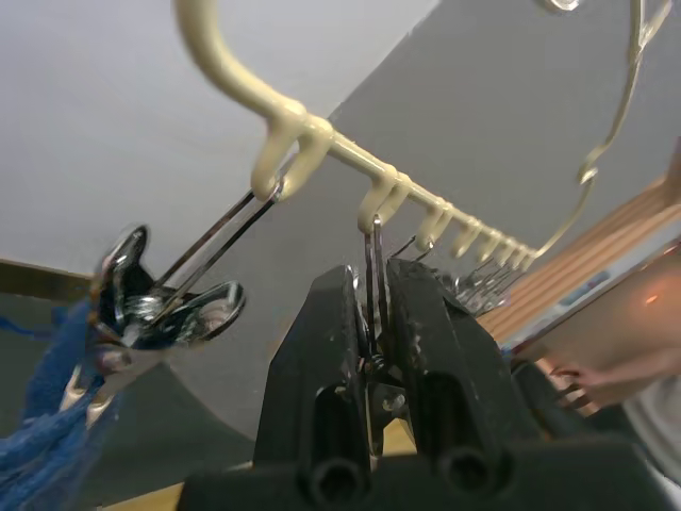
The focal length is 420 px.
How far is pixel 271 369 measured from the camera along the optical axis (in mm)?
70

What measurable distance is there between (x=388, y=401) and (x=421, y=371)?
2.4 cm

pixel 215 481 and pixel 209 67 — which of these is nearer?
pixel 215 481

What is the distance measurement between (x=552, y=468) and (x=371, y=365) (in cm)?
4.3

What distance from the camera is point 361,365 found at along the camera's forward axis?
0.246 ft

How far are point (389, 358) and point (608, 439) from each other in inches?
1.67

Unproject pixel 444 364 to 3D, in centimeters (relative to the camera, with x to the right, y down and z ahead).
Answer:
(1.5, 1.7, 6.3)

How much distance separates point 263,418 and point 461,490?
1.18 inches

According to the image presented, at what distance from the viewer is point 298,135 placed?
0.10 m

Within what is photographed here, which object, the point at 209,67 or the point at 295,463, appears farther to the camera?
the point at 209,67

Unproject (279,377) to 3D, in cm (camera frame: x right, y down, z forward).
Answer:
(-1.0, 2.0, 6.7)

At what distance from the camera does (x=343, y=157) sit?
0.334ft

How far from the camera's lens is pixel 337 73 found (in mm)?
973

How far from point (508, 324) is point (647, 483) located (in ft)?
1.51

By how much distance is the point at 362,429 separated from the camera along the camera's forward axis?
0.205ft

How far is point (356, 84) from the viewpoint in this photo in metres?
1.01

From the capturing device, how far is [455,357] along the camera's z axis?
64 millimetres

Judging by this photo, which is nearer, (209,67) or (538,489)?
(538,489)

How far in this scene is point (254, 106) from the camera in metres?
0.10

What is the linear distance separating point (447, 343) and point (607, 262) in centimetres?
45.7

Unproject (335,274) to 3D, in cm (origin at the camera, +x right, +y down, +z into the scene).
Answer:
(-0.1, 0.5, 9.4)
